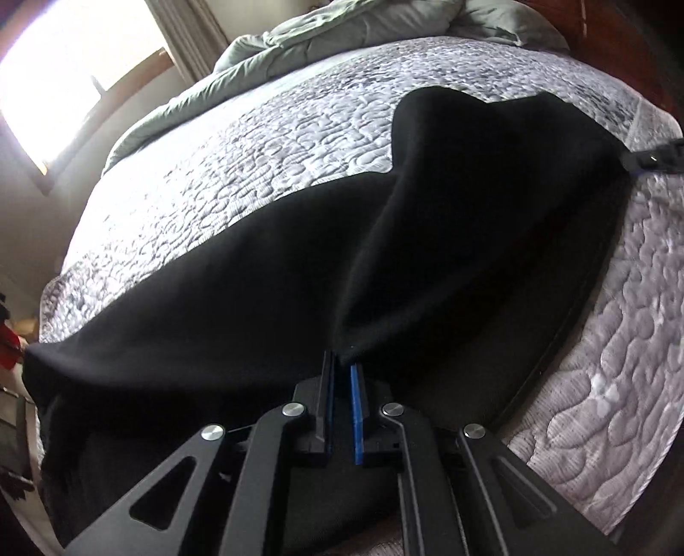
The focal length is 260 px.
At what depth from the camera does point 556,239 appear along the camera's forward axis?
4.92 inches

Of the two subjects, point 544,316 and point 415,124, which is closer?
point 544,316

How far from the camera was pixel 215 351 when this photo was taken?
0.137m

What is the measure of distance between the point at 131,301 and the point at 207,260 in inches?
3.30

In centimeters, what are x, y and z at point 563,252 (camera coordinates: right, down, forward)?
(13.8, -2.4, 12.0)

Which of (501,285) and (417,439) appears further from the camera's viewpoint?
(501,285)

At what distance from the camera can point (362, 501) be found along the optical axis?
90 mm

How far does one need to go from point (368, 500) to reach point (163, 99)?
81.31 inches

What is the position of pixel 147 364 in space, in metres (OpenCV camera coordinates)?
(-0.132, 0.049, 0.137)

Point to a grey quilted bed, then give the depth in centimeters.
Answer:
(256,141), 29.5 centimeters

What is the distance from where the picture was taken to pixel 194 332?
0.144 m

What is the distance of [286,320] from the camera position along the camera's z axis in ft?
0.455

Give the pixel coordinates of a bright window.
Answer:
(72, 72)

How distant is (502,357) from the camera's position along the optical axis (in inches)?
4.14

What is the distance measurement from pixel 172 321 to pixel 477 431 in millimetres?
178

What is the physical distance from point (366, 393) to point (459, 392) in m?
0.047

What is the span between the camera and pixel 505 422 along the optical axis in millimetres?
92

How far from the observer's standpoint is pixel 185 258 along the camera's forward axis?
0.167 m

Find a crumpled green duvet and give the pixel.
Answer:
[342, 30]

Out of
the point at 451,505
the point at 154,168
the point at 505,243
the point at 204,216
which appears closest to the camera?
the point at 451,505
